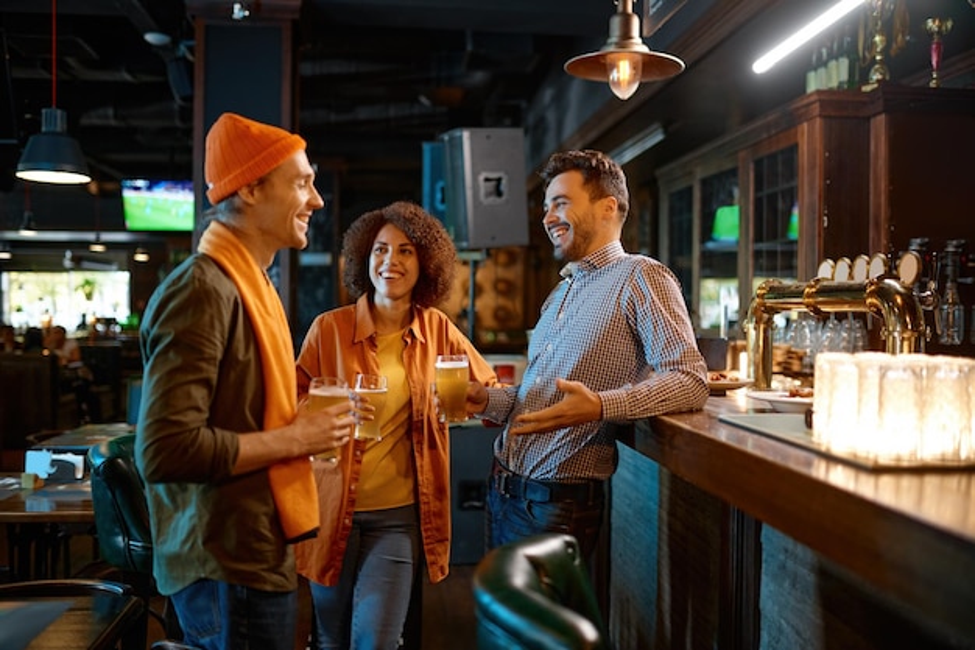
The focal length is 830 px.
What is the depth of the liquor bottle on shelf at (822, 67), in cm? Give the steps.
Endpoints: (822, 46), (822, 89)
True size ≈ 22.9 cm
Apparent size = 89 - 46 = 43 px
Depth = focal length · true size / apparent size = 830 · 22.9 / 43 = 442.0 cm
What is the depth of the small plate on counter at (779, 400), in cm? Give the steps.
Endpoints: (746, 395), (812, 399)
True size ≈ 16.3 cm
Apparent size = √((812 - 746)² + (399 - 395)²) = 66 px
Depth = focal length · true size / apparent size = 830 · 16.3 / 66 = 205.0 cm
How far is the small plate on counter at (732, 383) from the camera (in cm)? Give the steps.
Endpoints: (707, 382), (752, 382)
True size ≈ 13.8 cm
Apparent size = 752 - 707 = 45 px
Depth = focal length · true size / apparent size = 830 · 13.8 / 45 = 254.5 cm
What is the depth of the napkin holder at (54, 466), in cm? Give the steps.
Endpoints: (24, 463), (84, 469)
True size ≈ 23.4 cm
Apparent size = √((84 - 24)² + (469 - 463)²) = 60 px
Depth = focal length · true size / apparent size = 830 · 23.4 / 60 = 323.7 cm
